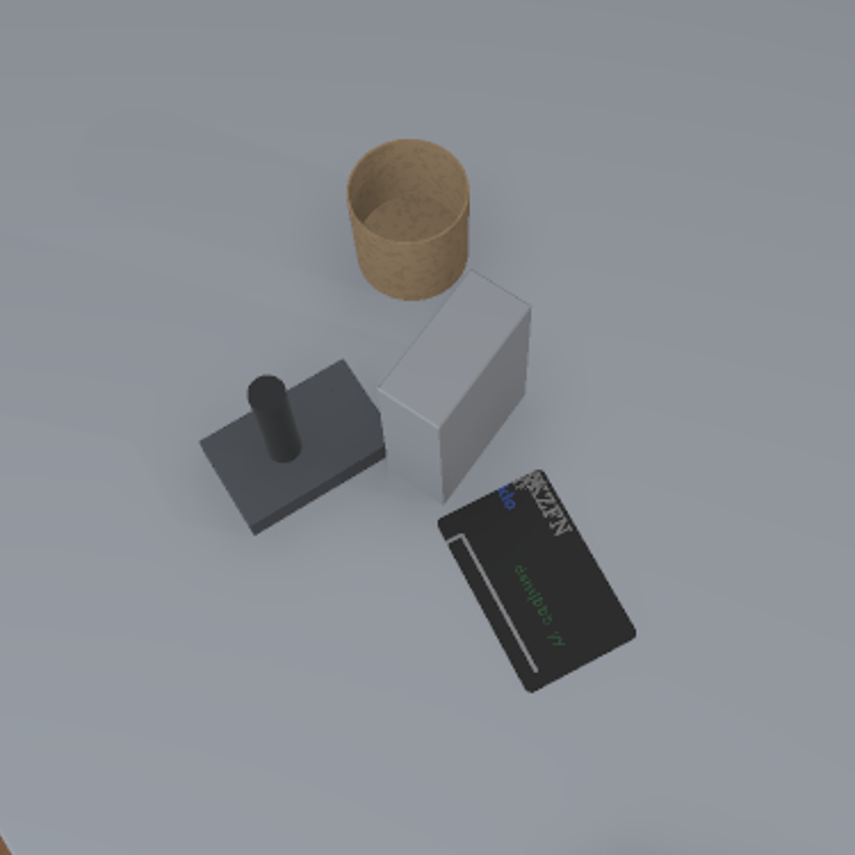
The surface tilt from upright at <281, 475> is 89 deg.
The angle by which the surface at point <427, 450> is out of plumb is 0 deg.
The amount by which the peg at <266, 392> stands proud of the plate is 2.3 in.
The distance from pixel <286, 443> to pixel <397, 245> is 3.9 in.
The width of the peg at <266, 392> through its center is 0.6 in.
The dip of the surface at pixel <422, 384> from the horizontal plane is 0 deg.
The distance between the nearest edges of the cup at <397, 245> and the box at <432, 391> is 1.5 in.
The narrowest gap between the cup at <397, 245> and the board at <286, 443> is 1.7 in.
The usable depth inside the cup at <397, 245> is 1.9 in.
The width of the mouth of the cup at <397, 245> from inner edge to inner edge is 2.1 in.
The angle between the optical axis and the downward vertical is 22 deg.
